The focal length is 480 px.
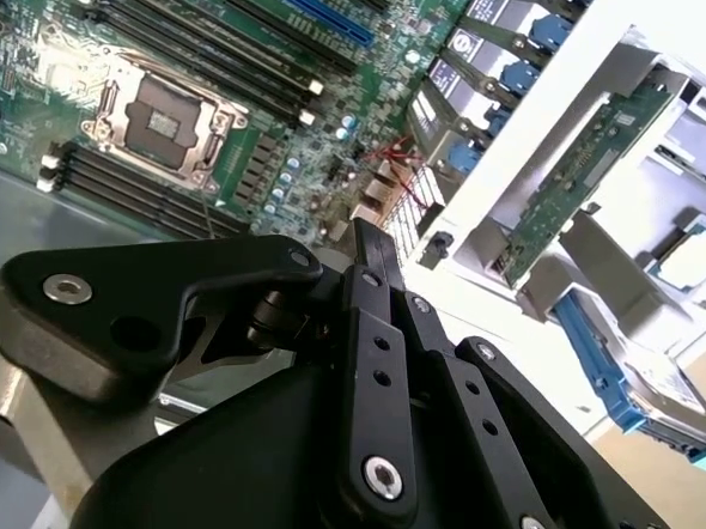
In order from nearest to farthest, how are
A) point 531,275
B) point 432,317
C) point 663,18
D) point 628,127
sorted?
1. point 432,317
2. point 628,127
3. point 663,18
4. point 531,275

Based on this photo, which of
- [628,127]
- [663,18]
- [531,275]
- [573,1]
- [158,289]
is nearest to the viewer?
[158,289]

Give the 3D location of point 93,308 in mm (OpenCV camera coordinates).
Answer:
(-38, 6, 69)

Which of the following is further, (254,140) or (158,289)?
(254,140)

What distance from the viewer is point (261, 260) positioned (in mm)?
101

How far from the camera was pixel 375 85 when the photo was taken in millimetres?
315

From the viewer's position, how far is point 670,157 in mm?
335

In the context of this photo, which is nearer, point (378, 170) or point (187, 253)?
point (187, 253)

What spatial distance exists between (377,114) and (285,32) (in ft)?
0.258

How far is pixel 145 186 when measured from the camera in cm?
35.0

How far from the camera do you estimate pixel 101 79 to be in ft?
1.018

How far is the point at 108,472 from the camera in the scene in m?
0.055

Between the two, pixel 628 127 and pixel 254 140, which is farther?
pixel 254 140

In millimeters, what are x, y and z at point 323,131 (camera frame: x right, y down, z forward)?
(-21, -93, 330)

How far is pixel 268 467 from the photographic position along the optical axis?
0.211 ft

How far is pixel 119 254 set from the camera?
8.1 cm

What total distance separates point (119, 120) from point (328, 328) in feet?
0.958

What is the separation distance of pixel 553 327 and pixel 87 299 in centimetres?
44.7

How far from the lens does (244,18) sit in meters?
0.293

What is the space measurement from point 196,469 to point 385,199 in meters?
0.290

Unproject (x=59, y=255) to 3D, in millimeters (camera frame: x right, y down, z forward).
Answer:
(-47, -1, 74)

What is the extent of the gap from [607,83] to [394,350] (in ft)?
1.030

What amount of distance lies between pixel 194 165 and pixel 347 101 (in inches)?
4.68
